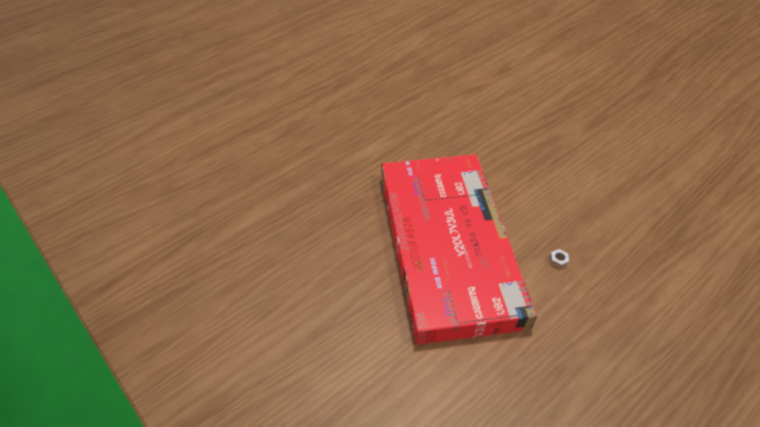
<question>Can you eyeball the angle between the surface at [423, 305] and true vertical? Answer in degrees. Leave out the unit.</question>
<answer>90</answer>
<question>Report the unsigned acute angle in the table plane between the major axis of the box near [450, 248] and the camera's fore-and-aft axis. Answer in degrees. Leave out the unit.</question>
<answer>9</answer>
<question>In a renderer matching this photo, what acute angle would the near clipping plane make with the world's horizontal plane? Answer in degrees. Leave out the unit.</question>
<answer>41</answer>
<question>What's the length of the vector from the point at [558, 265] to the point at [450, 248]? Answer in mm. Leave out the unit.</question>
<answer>89</answer>
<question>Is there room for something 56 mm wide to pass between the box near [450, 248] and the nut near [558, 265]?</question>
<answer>Nope</answer>
